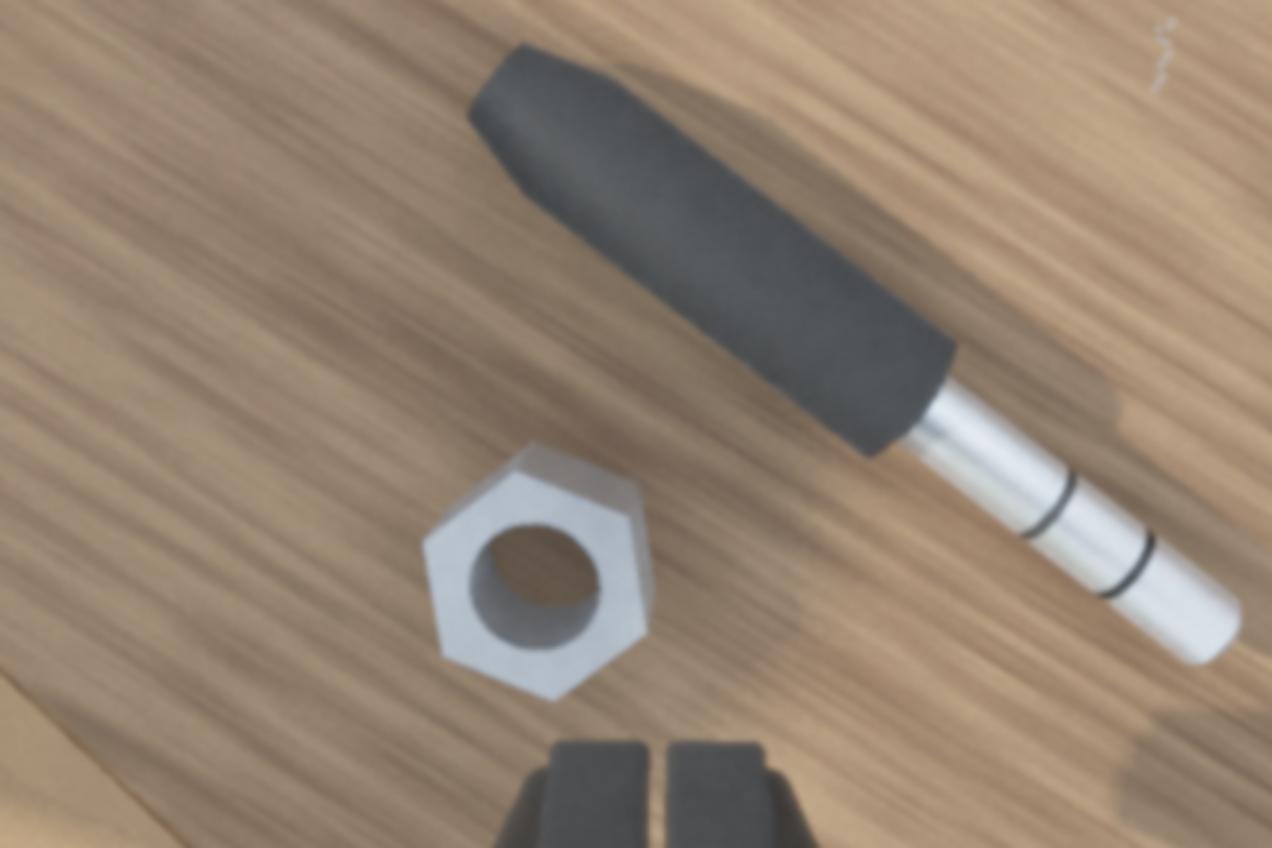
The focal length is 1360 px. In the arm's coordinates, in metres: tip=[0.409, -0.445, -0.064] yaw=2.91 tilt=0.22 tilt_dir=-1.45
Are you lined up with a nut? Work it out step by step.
Nut: at (517, 624)
Spot straight below the gripper: (685, 621)
Gap right in the image ≈ -0.013 m
Gap up in the image ≈ 0.001 m
Image right, in the arm's axes = (cos(yaw), sin(yaw)) = (cos(2.91), sin(2.91)) = (-0.973, 0.230)
Image up, in the arm's axes = (-sin(yaw), cos(yaw)) = (-0.230, -0.973)
Move = gap right × image right + gap up × image up = -0.013 × (-0.973, 0.230) + 0.001 × (-0.230, -0.973) = (0.012, -0.004) m
Goal = tip + move = (0.409, -0.445) + (0.012, -0.004) = (0.421, -0.449) m
Length of the move = √(0.012² + (-0.004)²) = 0.013 m
Lined up (within 0.02 m)? 0.013 < 0.02, so yes
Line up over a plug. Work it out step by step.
Plug: at (816, 327)
Spot straight below the gripper: (685, 621)
Gap right in the image ≈ 0.010 m
Gap up in the image ≈ 0.027 m
Image right, in the arm's axes = (cos(yaw), sin(yaw)) = (cos(2.91), sin(2.91)) = (-0.973, 0.230)
Image up, in the arm's axes = (-sin(yaw), cos(yaw)) = (-0.230, -0.973)
Move = gap right × image right + gap up × image up = 0.010 × (-0.973, 0.230) + 0.027 × (-0.230, -0.973) = (-0.016, -0.024) m
Goal = tip + move = (0.409, -0.445) + (-0.016, -0.024) = (0.393, -0.469) m
Length of the move = √((-0.016)² + (-0.024)²) = 0.029 m
Lined up before moving (within 0.02 m)? 0.029 ≥ 0.02, so no
